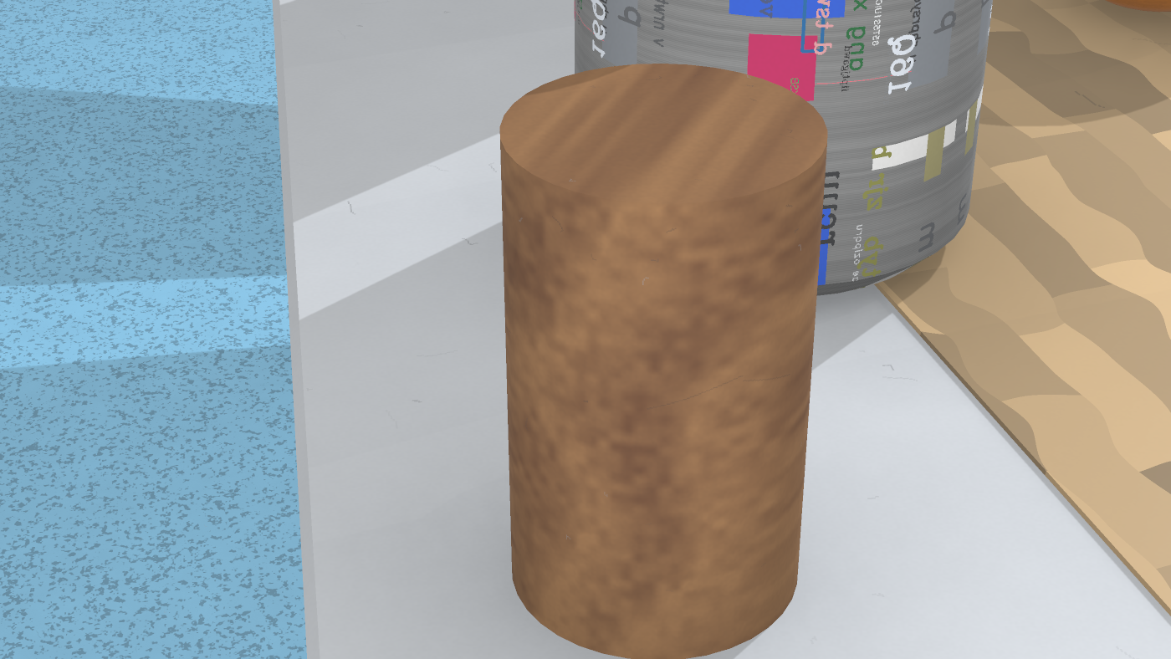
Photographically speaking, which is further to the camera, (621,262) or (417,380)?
(417,380)

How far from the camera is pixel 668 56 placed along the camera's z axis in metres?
0.359

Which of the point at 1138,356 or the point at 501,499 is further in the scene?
the point at 1138,356

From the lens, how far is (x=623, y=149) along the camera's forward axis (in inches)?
10.50

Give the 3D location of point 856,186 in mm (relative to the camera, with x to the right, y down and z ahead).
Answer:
(51, -27, 366)

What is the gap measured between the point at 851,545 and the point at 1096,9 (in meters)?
0.248

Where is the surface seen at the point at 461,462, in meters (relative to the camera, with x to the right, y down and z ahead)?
(-0.022, 0.023, 0.337)

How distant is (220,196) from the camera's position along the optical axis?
1.998m

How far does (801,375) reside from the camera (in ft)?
0.921

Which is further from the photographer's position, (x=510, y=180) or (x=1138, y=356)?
(x=1138, y=356)

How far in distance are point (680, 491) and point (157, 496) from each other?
132.6cm

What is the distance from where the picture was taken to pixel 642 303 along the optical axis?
0.855ft

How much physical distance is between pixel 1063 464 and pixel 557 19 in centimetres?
22.5

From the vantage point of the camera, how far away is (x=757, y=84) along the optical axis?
28.5cm

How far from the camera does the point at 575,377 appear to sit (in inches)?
10.66

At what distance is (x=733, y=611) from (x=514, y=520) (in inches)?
1.44

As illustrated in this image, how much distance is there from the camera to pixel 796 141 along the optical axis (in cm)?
26.9
